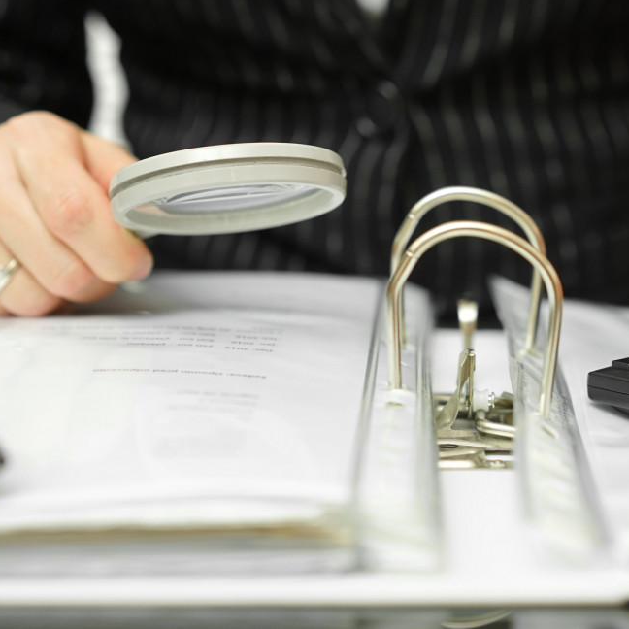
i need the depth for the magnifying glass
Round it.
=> 39cm.
